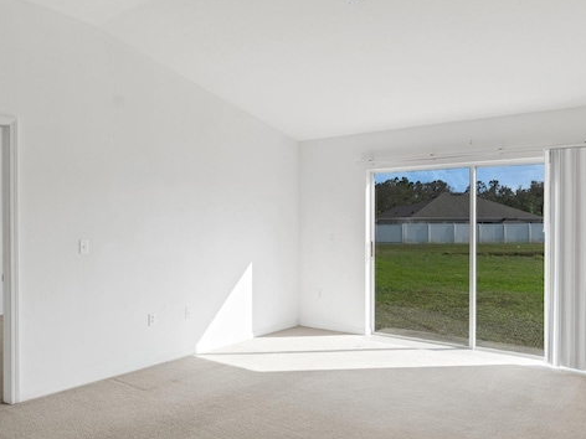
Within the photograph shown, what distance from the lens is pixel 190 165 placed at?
17.0 feet

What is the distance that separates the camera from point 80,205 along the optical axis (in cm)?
422

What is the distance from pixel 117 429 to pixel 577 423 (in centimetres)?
305

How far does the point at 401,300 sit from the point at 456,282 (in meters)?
0.77

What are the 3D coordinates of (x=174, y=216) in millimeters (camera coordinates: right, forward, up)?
(-1161, 5018, 29)

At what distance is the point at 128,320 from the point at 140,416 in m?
1.22

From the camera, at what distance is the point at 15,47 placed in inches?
151

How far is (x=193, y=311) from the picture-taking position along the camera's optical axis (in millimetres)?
5211

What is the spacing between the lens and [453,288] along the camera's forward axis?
5.73 m

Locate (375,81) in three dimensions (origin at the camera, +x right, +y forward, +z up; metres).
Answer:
(0.76, 4.67, 1.26)

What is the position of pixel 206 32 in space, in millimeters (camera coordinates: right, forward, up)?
(-694, 4153, 1504)

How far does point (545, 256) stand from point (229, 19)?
11.4ft

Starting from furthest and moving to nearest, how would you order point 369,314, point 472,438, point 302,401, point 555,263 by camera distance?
1. point 369,314
2. point 555,263
3. point 302,401
4. point 472,438

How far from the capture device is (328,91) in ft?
16.5

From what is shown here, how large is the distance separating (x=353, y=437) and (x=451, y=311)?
300cm

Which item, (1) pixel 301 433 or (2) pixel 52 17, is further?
(2) pixel 52 17

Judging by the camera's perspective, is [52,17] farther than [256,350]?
No

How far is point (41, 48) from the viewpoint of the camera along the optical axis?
3987mm

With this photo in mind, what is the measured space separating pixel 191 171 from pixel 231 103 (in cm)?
96

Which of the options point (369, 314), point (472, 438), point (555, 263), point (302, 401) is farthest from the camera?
point (369, 314)

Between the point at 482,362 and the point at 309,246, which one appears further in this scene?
the point at 309,246

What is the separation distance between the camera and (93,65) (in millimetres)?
4343

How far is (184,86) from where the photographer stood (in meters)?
5.11
